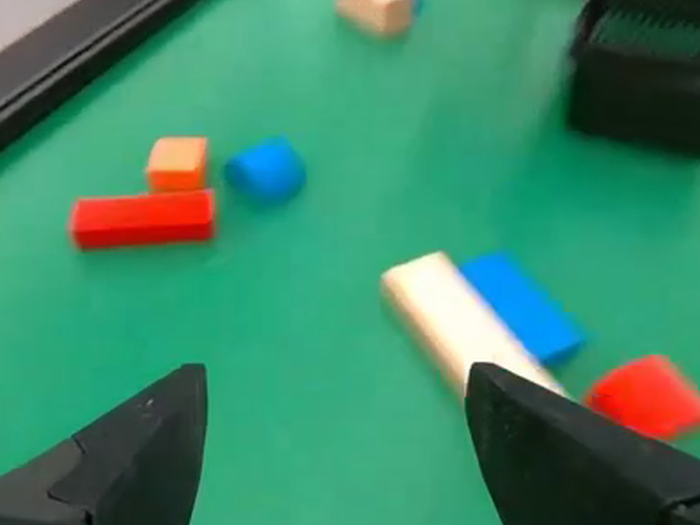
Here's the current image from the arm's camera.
To centre the red block at (144, 219) by extending the frame, which side should I extend, right or left? Answer: left
Would the blue block at (541, 327) be in the half of this photo touching the neighbouring image if the neighbour went on the left? Answer: no
Suppose the red block at (144, 219) is dragged straight away from the blue block at (541, 327). Which way does it move in the camera's view, right or left? Answer: left
Printing this photo line by line beginning at the top, would the blue block at (541, 327) start printing earlier than the red block at (144, 219)? Answer: no
